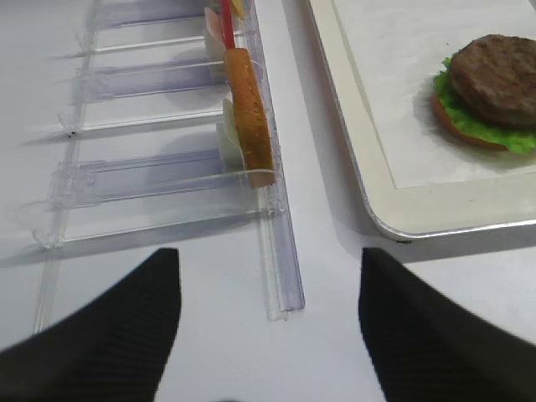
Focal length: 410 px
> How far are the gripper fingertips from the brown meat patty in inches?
12.5
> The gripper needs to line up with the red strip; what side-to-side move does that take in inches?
left by 1.3
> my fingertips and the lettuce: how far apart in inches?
11.7
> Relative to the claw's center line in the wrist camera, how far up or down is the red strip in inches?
up by 3.0
